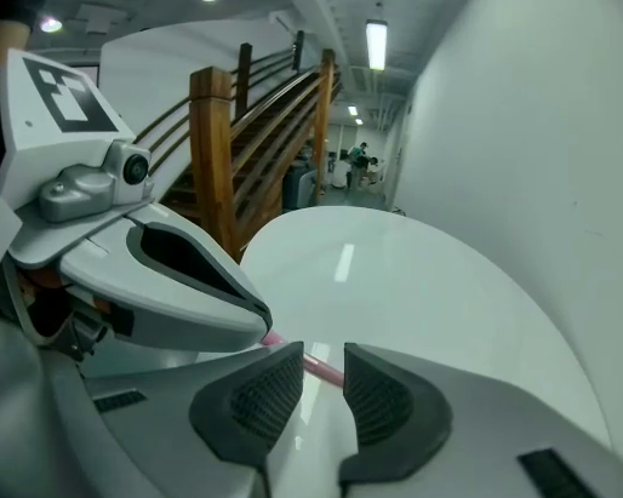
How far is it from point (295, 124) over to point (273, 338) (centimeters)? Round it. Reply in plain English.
The distance from point (295, 124) to point (273, 338) is 208 centimeters.
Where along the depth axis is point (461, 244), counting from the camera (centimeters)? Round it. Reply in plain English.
The distance from the camera to point (461, 244) is 42 centimeters.
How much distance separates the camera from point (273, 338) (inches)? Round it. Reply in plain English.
Point (273, 338) is at a depth of 7 inches.
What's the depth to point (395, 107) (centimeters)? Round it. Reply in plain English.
In camera coordinates, point (395, 107) has a depth of 320 centimeters.
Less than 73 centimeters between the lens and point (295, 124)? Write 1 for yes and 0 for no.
0
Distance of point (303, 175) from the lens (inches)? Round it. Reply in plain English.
From the lens, point (303, 175) is about 85 inches away.
